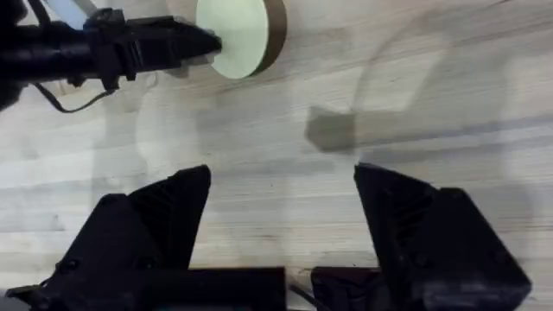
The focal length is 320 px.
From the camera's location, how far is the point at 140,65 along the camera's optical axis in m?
0.324

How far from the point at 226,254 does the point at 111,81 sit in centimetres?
28.0

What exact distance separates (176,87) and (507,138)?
0.388 metres

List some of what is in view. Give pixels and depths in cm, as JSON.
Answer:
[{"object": "plate", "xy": [231, 31], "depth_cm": 37.4}]

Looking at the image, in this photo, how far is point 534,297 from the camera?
1.109ft

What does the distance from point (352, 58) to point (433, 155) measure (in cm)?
13.5

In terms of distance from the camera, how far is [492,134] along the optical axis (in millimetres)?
316

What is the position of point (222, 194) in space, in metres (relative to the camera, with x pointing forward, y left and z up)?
(0.440, 0.080, -0.061)

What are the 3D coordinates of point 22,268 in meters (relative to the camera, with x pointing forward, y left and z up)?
(0.645, 0.528, -0.240)

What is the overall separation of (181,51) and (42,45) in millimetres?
129

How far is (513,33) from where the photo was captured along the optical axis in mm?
291

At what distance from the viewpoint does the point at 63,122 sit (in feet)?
1.672

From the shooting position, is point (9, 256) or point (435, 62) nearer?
point (435, 62)

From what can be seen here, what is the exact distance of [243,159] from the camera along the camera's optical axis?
41.7cm

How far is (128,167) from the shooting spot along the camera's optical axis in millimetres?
486

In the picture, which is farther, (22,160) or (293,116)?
(22,160)

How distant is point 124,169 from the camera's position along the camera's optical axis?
1.607 feet

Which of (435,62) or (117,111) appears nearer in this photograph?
(435,62)
